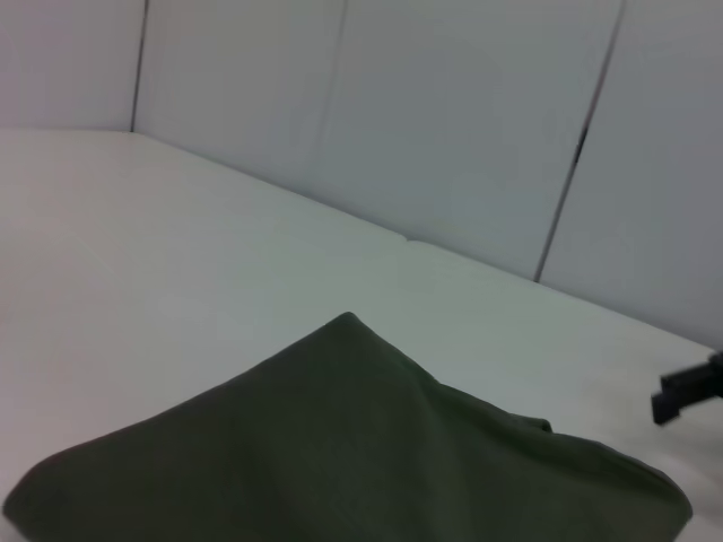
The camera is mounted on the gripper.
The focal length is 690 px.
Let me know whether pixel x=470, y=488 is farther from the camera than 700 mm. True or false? false
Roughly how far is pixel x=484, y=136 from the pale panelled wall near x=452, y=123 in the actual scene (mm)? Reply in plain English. It's about 47 mm.
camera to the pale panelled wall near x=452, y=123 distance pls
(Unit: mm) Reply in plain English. Somewhere near 913 mm.
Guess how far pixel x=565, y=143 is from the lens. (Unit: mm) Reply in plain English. 841 mm, roughly.
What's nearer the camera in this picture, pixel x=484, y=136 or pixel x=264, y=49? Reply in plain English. Pixel x=484, y=136, it seems.
